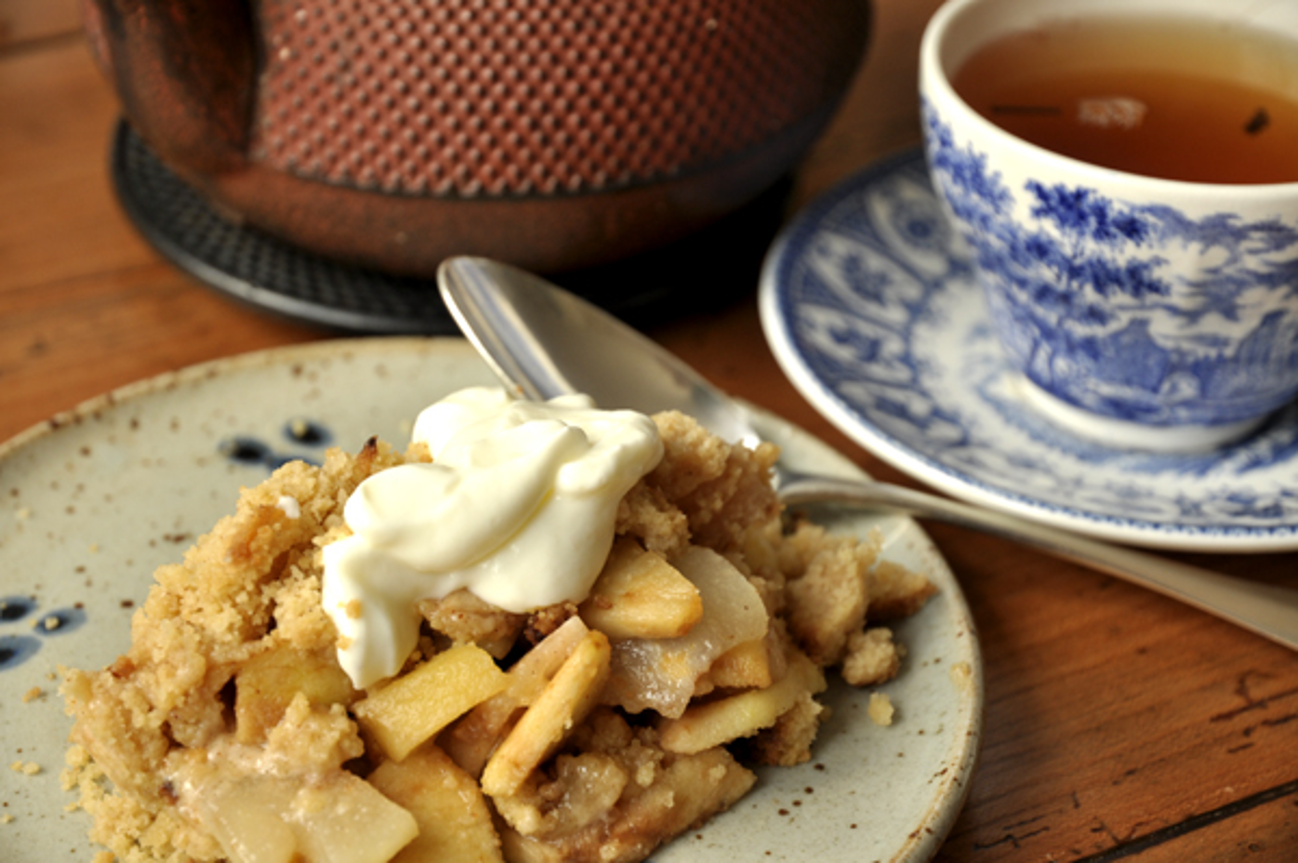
Query: how far is the whipped cream dollop at [483, 518] from the black trivet at [412, 297] in real life
Give it in inches. A rough figure will do. Digits only.
Result: 6
Query: Depth estimate for the whipped cream dollop at [483, 518], please. Give it in inches. A rough figure will do. Digits only.
Result: 11
Query: Camera distance of the apple chunk at [693, 649]? Give it in inches. A rough figure will do. Digits only.
Result: 11
Query: Estimate the camera's range to the black trivet at [412, 297]. Give it in inches. A rough figure will do. Digits only.
Result: 16
Query: I'd like the distance from the camera to the spot at pixel [440, 717]. Give it in inches. A rough figure will do. Digits only.
Result: 11
Query: What distance is the spot at pixel [719, 3] from the camera at? Give it in inches. A rough figure will do. Digits only.
Result: 14
Query: Depth of the spot at pixel [820, 228] from the viewer? Give it in inches. A rough figure will do. Digits only.
Result: 16
Query: The spot at pixel [1216, 303] is less than 9.7 inches from camera, true?
Result: No
